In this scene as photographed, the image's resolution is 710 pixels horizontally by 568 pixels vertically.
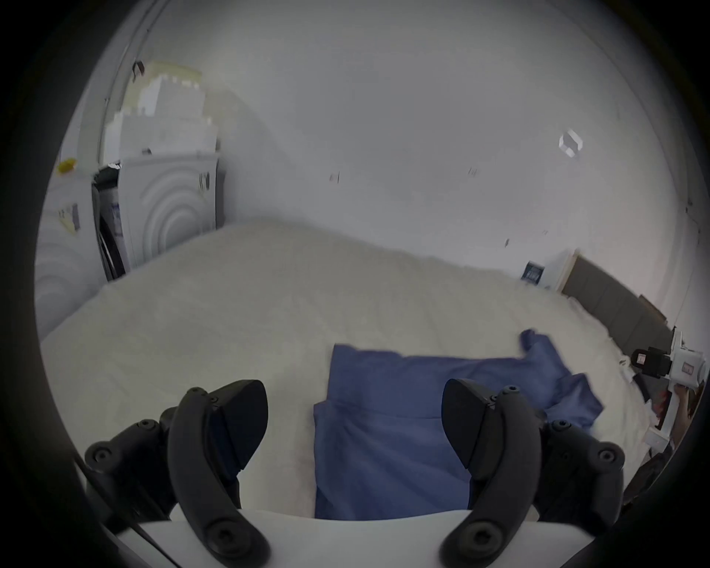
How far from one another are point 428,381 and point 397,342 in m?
0.100

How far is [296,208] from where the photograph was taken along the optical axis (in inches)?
38.80

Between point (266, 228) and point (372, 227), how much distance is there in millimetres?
497

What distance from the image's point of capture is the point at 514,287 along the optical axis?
0.847 metres

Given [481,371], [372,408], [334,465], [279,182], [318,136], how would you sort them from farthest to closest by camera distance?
1. [279,182]
2. [318,136]
3. [481,371]
4. [372,408]
5. [334,465]

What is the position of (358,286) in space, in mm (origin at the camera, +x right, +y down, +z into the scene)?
(9, 5, 546)

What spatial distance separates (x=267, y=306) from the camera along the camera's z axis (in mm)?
400

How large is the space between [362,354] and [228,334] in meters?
0.234

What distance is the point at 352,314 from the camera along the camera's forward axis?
43.9cm

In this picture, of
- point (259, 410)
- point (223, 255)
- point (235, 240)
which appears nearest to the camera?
point (259, 410)

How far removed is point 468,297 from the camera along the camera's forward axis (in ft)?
2.082

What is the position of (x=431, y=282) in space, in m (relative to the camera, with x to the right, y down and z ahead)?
(0.255, -0.006, 0.677)

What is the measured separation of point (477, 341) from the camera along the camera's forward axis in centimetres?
43.0

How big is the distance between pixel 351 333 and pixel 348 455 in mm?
221

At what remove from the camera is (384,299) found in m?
0.518

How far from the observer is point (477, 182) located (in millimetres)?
848

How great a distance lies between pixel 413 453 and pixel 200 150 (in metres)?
1.195

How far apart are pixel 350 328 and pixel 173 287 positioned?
1.388ft

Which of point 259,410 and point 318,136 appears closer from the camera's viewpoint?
point 259,410

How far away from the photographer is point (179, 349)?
0.837ft

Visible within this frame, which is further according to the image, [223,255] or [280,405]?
[223,255]

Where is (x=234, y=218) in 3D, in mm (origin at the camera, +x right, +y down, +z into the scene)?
(-682, -373, 1019)
